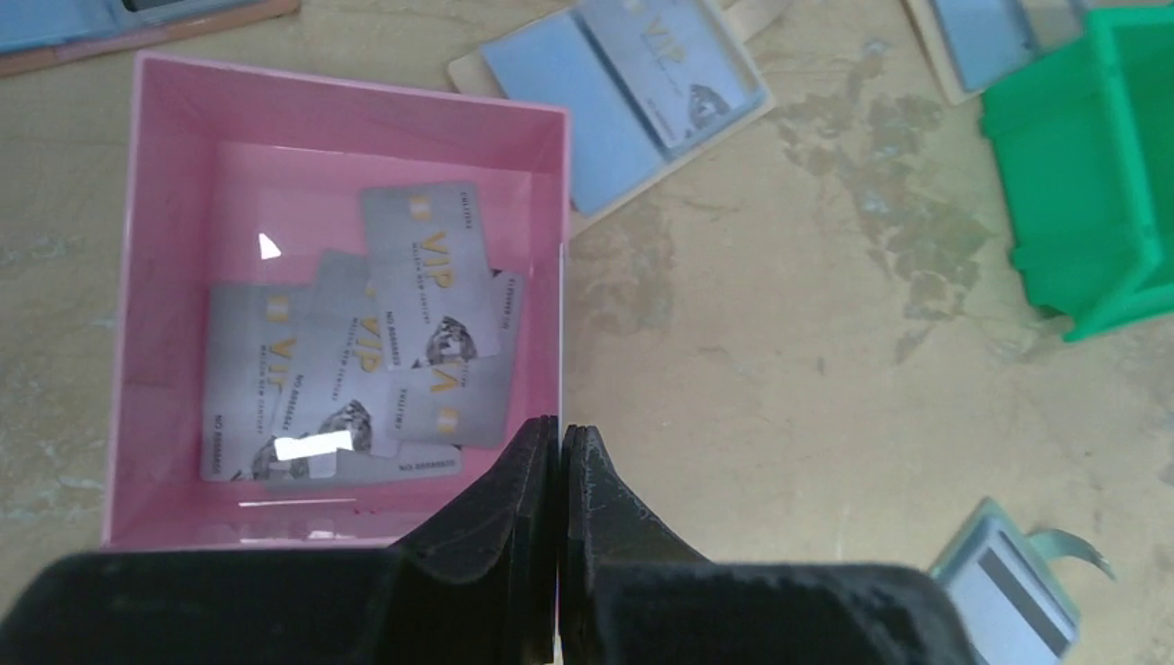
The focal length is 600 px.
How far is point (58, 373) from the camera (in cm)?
24.5
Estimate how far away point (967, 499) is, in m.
0.368
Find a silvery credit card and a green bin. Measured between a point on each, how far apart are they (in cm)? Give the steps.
Silvery credit card: pixel (425, 234), depth: about 28.2 cm
Green bin: pixel (1077, 121), depth: about 33.9 cm
Offset in the image plane: about 36.5 cm
Depth offset = 33.9 - 28.2 = 5.7 cm
Total distance = sqrt(offset in the image plane^2 + depth offset^2) = sqrt(36.5^2 + 5.7^2) = 36.9 cm
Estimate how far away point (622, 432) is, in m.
0.310
